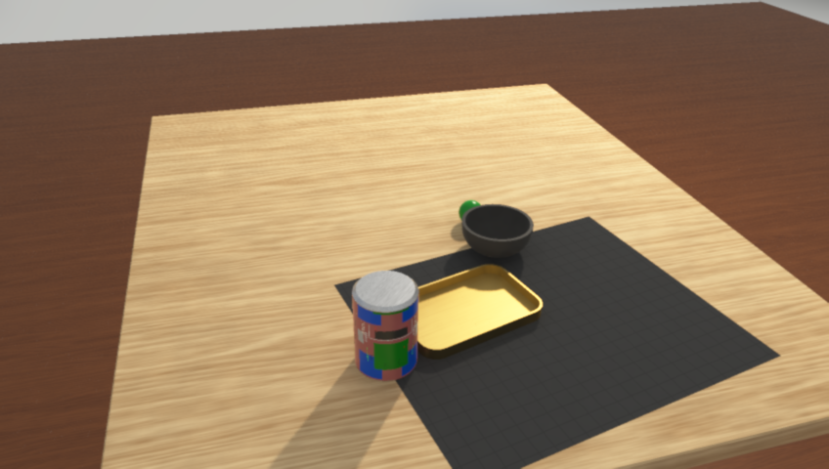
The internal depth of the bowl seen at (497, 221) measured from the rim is 5 centimetres.
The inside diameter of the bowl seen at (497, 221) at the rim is 10 centimetres.
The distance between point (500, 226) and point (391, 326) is 37 centimetres.
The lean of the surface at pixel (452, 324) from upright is 90°.
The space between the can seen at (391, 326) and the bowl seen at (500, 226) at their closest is 20 centimetres.
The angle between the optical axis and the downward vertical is 57°.
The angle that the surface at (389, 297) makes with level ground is 0°.
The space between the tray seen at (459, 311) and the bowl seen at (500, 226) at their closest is 2 centimetres.
